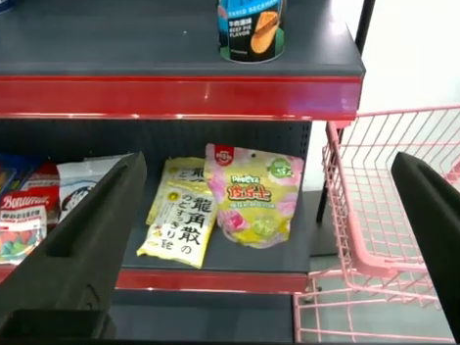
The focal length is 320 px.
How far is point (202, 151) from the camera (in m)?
0.781
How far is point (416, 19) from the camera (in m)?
2.551
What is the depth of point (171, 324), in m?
0.931
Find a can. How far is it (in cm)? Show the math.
Position in the image: (251, 30)
Edges: (218, 30), (283, 30)
Span in the image = 283 - 218 = 65 px
True span ≈ 6.0 cm
Depth = focal length × true span / span in the image = 320 × 6.0 / 65 = 29.5 cm
